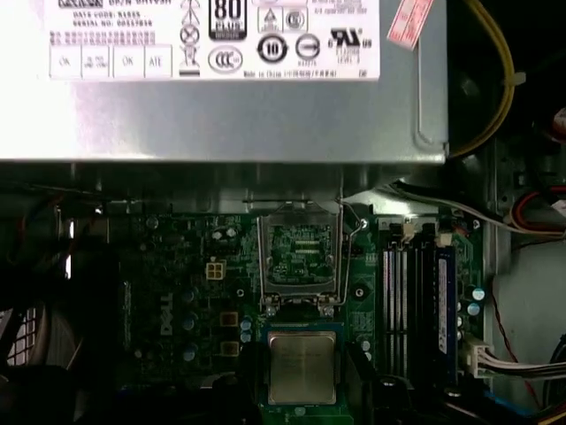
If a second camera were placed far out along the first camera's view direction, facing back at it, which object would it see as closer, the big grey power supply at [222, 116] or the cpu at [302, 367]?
The cpu.
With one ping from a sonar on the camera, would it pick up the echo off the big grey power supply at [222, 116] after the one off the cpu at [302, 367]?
No.
